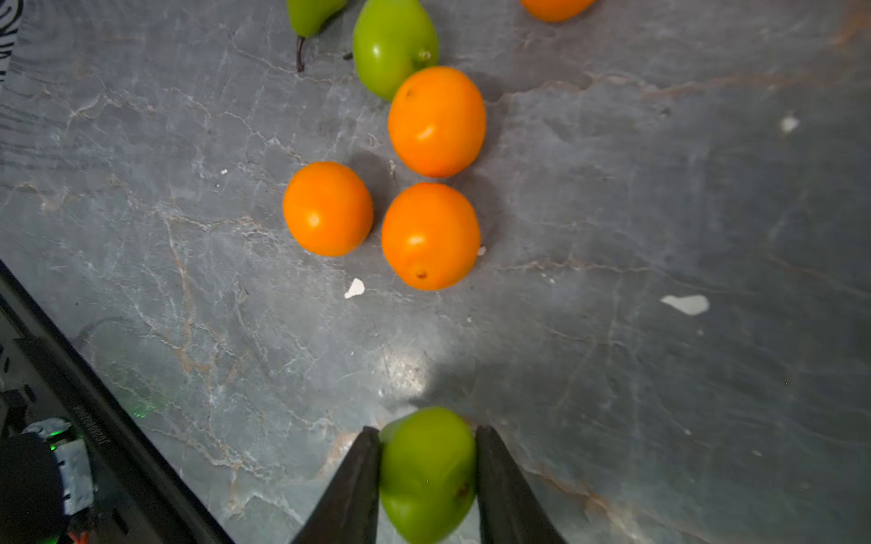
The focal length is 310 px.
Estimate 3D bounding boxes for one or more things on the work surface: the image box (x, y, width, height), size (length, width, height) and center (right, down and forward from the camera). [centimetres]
orange fruit: [388, 66, 98, 111]; [2.9, 2.8, 2.9]; [0.4, -4.3, 10.5] cm
orange fruit: [283, 162, 91, 95]; [2.9, 2.7, 3.0]; [-3.6, -2.1, 11.6] cm

